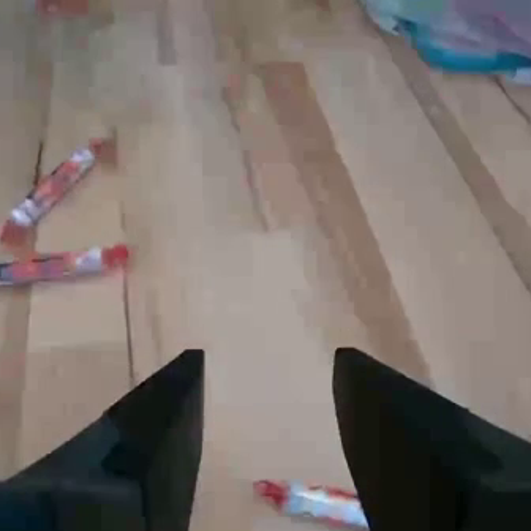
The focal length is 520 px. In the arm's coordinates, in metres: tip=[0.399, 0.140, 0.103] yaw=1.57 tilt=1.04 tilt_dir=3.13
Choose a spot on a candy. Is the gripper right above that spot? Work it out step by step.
Candy: pixel (320, 503)
Spot straight below the gripper: (250, 512)
Gap right in the picture ≈ 0.026 m
Gap up in the picture ≈ 0.002 m
Picture right, in the arm's axes = (cos(yaw), sin(yaw)) = (cos(1.57), sin(1.57)) = (0.001, 1.000)
Picture up, in the arm's axes = (-sin(yaw), cos(yaw)) = (-1.000, 0.001)
Move = gap right × picture right + gap up × picture up = 0.026 × (0.001, 1.000) + 0.002 × (-1.000, 0.001) = (-0.002, 0.026) m
New position = tip + move = (0.399, 0.140) + (-0.002, 0.026) = (0.397, 0.166) m
Distance to move = √((-0.002)² + 0.026²) = 0.026 m
Lined up (within 0.02 m)? 0.026 ≥ 0.02, so no
